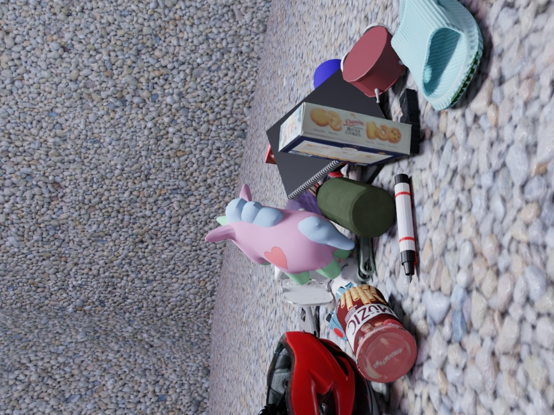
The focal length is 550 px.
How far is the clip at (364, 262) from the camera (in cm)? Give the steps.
Opposite edges: (363, 237), (365, 282)
Physical size: about 6.7 cm
Size in the image = sqrt((365 - 363)^2 + (282 - 237)^2) = 45 px
Distance = focal length * physical size / size in the image = 550 * 6.7 / 45 = 81.9 cm
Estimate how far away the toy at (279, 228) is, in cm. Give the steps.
Opposite edges: (217, 217), (339, 274)
Physical size: about 20.6 cm
Size in the image = sqrt((339 - 217)^2 + (274 - 217)^2) = 135 px
Distance = focal length * physical size / size in the image = 550 * 20.6 / 135 = 83.9 cm
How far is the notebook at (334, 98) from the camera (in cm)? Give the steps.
Opposite edges: (280, 176), (374, 99)
Physical size: about 19.6 cm
Size in the image = sqrt((374 - 280)^2 + (176 - 99)^2) = 122 px
Distance = focal length * physical size / size in the image = 550 * 19.6 / 122 = 88.4 cm
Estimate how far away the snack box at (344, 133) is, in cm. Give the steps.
Opposite edges: (280, 125), (411, 147)
Physical size: about 17.6 cm
Size in the image = sqrt((411 - 280)^2 + (147 - 125)^2) = 133 px
Distance = focal length * physical size / size in the image = 550 * 17.6 / 133 = 72.8 cm
